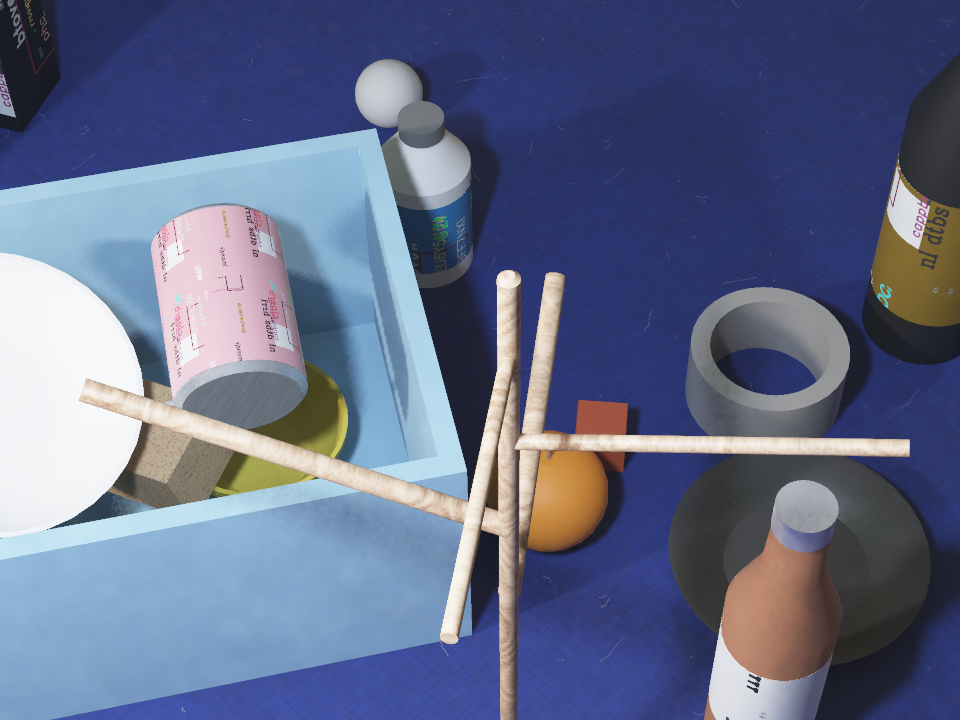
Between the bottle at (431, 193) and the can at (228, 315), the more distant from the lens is the bottle.
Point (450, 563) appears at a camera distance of 102.9 cm.
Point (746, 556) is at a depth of 112.3 cm.
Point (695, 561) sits 111.1 cm from the camera.
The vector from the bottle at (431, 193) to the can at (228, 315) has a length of 23.8 cm.
